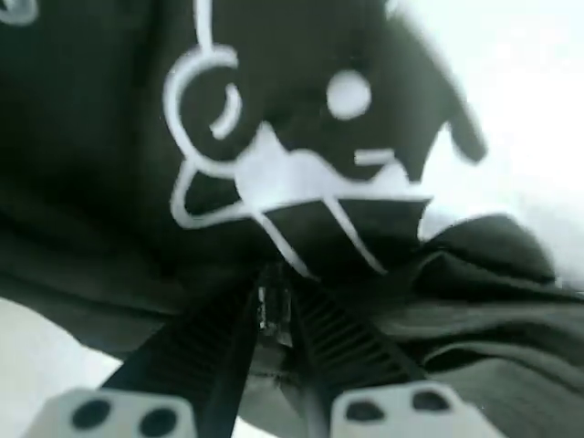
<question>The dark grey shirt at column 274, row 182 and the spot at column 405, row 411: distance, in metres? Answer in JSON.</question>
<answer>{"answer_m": 0.072}</answer>
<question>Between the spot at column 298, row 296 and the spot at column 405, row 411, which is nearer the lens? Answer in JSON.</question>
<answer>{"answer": "spot at column 405, row 411"}</answer>
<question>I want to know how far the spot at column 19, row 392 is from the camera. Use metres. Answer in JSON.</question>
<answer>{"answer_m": 0.160}</answer>
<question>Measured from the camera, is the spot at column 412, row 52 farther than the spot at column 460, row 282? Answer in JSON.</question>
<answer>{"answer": false}</answer>
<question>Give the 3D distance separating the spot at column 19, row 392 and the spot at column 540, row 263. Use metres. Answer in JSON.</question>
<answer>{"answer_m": 0.191}</answer>
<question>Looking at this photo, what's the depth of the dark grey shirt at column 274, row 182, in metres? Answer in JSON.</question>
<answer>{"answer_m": 0.124}</answer>
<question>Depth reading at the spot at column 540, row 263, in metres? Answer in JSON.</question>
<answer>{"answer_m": 0.127}</answer>
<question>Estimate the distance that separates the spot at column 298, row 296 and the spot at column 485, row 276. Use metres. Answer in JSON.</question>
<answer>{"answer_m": 0.057}</answer>
